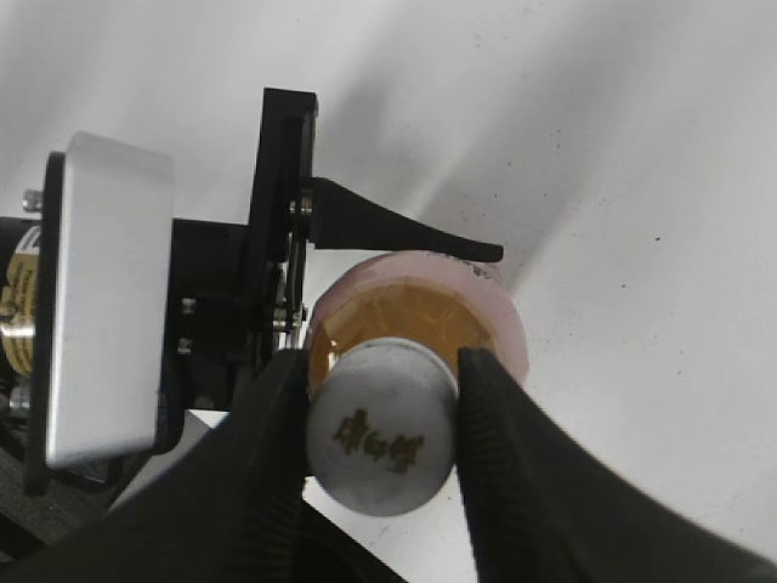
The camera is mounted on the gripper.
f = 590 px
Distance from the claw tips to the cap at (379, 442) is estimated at 1.2 cm.
